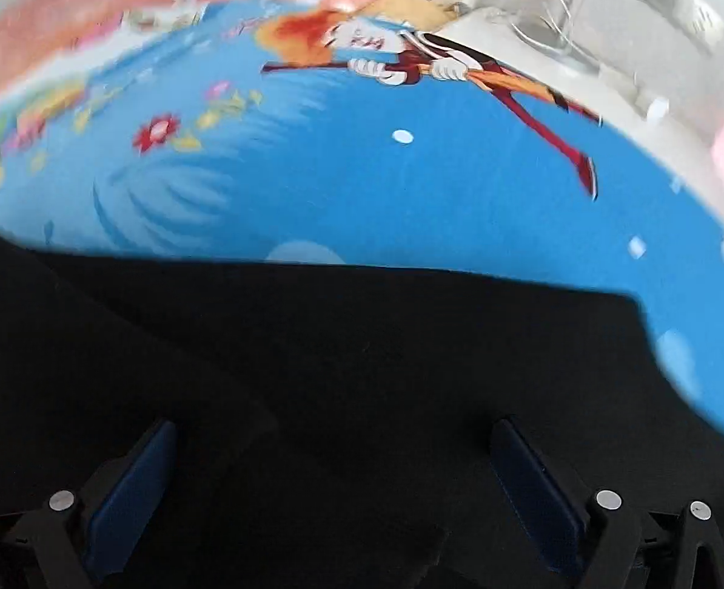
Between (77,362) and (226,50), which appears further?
(226,50)

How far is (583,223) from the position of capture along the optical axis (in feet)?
0.663

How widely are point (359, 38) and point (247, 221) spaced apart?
0.783ft

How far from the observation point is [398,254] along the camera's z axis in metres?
0.173

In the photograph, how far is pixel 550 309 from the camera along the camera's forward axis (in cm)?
14.8

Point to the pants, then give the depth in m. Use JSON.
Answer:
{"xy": [337, 352], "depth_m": 0.127}

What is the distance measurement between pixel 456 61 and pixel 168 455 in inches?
13.73

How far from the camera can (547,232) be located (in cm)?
19.3

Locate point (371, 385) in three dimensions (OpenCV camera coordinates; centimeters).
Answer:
(0.3, 3.0, 12.2)

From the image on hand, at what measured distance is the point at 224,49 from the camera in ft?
0.898

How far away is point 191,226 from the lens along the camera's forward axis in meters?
0.170

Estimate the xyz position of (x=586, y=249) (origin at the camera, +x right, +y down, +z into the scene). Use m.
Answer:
(0.132, -0.028, 0.192)

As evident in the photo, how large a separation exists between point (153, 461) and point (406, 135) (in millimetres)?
214

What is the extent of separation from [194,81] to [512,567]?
352 millimetres

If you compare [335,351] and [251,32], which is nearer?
[335,351]

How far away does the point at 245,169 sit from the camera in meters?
0.191

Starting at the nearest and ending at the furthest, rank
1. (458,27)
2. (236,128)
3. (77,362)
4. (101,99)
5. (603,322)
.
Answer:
(77,362)
(603,322)
(236,128)
(101,99)
(458,27)

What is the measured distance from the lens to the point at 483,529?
100mm
